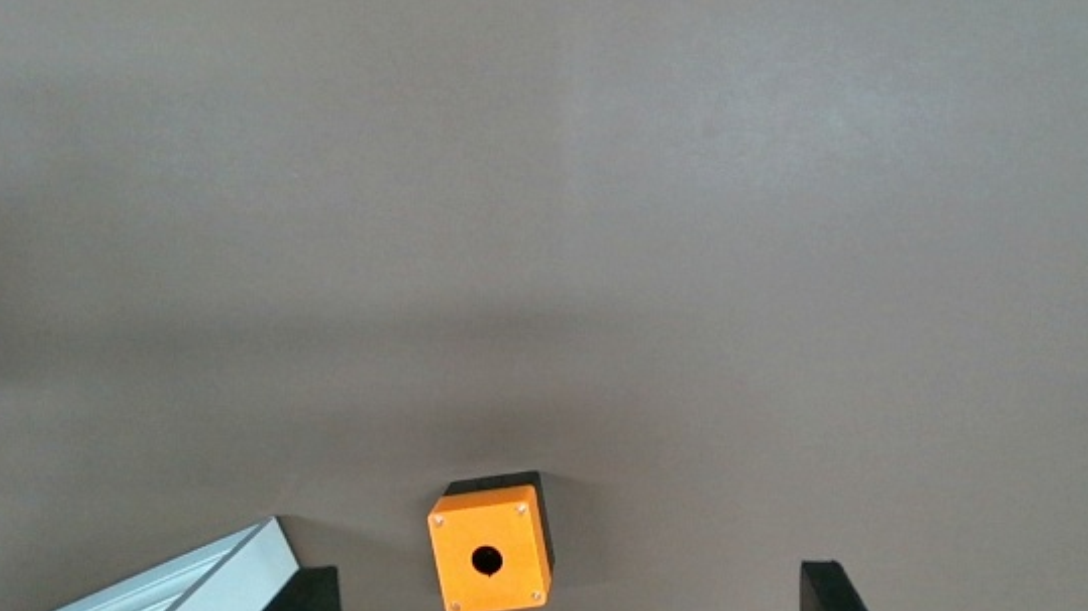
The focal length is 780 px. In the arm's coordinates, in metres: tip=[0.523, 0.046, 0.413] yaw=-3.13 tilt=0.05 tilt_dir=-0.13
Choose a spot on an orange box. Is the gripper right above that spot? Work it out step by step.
Orange box: pixel (489, 551)
Going straight down, the gripper lands at: (632, 309)
Gap right in the picture ≈ -0.104 m
Gap up in the picture ≈ -0.169 m
Picture right, in the arm's axes = (cos(yaw), sin(yaw)) = (cos(-3.13), sin(-3.13)) = (-1.000, -0.012)
Picture up, in the arm's axes = (-sin(yaw), cos(yaw)) = (0.012, -1.000)
Move = gap right × picture right + gap up × picture up = -0.104 × (-1.000, -0.012) + (-0.169) × (0.012, -1.000) = (0.102, 0.170) m
Target = tip + move = (0.523, 0.046) + (0.102, 0.170) = (0.625, 0.216) m
Distance to move = √(0.102² + 0.170²) = 0.198 m
Lined up (within 0.02 m)? 0.198 ≥ 0.02, so no
